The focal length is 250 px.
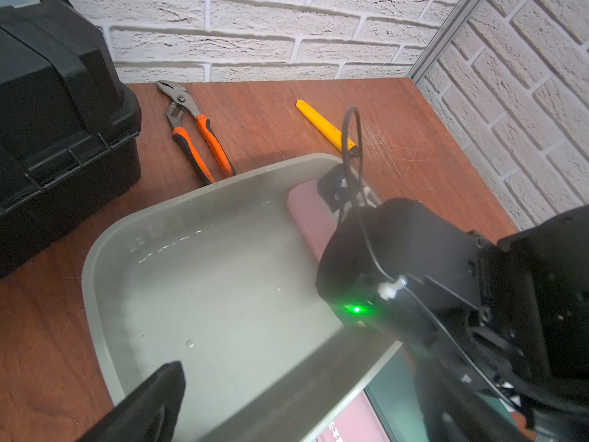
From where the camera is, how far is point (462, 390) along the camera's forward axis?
0.07 meters

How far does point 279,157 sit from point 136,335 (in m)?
0.30

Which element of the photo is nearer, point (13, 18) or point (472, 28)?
point (13, 18)

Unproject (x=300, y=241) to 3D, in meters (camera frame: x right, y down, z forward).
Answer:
(0.009, 0.028, 0.357)

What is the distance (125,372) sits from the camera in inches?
8.39

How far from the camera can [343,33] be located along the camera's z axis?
1.703 feet

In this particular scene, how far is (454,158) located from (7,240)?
0.76 m

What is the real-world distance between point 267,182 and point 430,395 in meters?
0.29

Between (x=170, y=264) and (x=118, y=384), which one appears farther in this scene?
(x=170, y=264)

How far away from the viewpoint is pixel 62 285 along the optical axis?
0.26 m

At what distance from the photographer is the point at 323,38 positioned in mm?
506

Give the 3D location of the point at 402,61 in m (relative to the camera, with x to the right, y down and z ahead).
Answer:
(0.287, -0.396, 0.662)

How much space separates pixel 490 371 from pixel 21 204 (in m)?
0.32

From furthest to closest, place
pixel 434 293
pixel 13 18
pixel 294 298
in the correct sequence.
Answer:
pixel 294 298 > pixel 13 18 > pixel 434 293

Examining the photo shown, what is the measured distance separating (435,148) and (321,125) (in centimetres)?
31.0

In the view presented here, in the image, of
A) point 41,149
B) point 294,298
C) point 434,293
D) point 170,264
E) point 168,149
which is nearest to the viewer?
point 434,293

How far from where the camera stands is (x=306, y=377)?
0.930 ft

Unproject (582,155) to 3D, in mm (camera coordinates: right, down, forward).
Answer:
(586, -125, 491)

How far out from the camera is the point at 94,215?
0.30 meters

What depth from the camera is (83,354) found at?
0.24 meters

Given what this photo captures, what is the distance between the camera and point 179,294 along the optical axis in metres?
0.28

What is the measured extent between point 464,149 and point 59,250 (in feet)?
2.78
